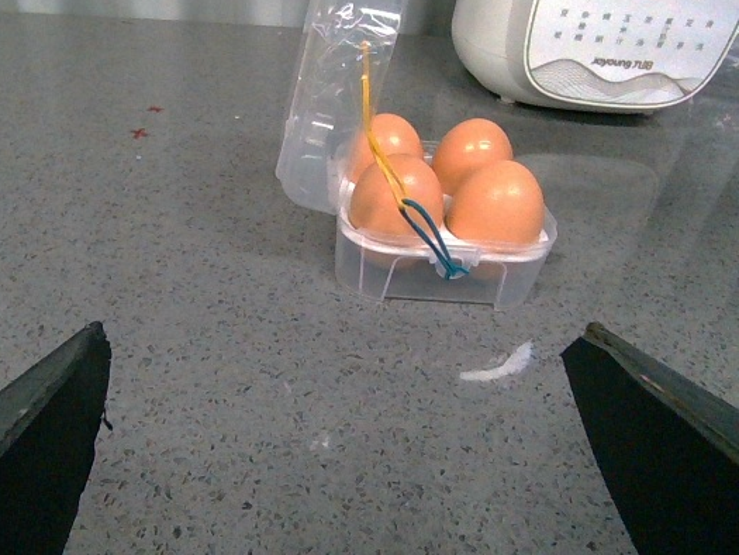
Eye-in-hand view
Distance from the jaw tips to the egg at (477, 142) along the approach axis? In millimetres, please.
191 mm
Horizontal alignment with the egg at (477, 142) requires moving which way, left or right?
Right
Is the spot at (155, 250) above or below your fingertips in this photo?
Above
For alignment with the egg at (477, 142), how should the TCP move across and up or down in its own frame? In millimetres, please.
Right 88 mm, down 37 mm
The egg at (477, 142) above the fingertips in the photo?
Yes
